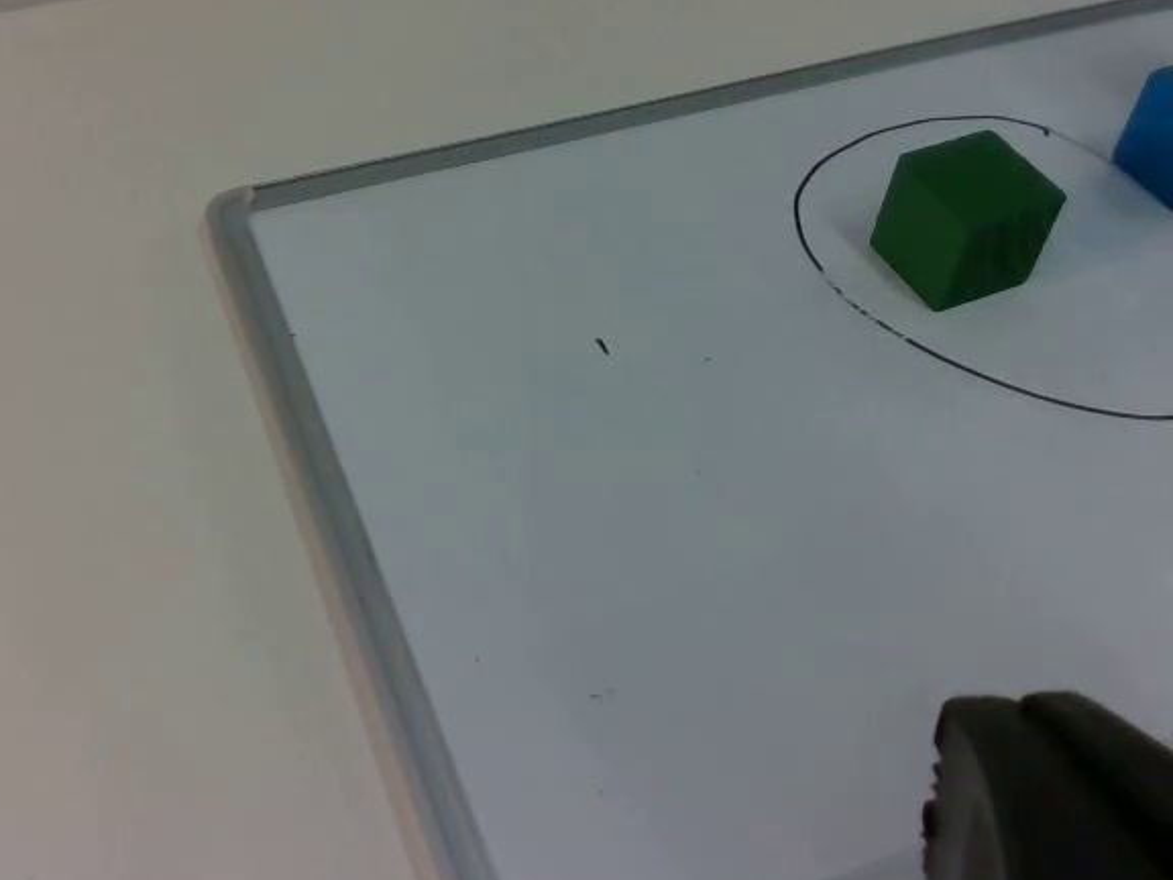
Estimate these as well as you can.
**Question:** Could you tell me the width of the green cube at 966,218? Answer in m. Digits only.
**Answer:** 0.077

